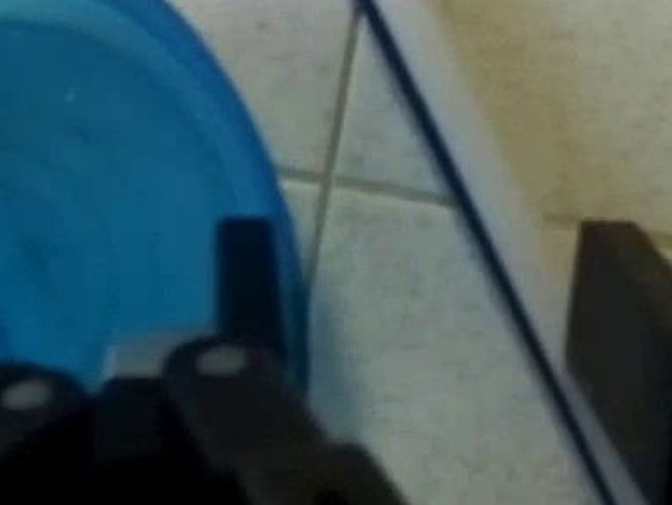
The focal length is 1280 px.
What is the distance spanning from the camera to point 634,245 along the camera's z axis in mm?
162

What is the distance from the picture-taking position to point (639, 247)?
6.34 inches

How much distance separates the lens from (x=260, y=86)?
20.1 centimetres

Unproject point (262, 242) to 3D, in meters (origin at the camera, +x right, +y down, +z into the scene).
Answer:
(-0.009, -0.001, 0.157)

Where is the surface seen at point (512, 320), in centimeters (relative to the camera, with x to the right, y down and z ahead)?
(2.7, 1.0, 20.3)

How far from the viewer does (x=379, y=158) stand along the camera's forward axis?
0.201 metres

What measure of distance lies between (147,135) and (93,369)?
0.128 feet

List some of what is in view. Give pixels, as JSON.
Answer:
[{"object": "white hanger", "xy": [412, 14]}]

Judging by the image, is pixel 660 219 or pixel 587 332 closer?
pixel 587 332

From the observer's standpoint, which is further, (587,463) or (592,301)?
(587,463)

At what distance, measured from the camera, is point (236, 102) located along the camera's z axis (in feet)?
0.631

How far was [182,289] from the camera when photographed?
19.8 cm

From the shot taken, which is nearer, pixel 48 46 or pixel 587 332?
pixel 587 332

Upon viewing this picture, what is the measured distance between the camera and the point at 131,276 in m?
0.199

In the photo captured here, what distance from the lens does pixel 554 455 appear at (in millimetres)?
205

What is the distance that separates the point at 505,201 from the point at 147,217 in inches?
2.14

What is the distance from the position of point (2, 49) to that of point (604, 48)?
91 mm
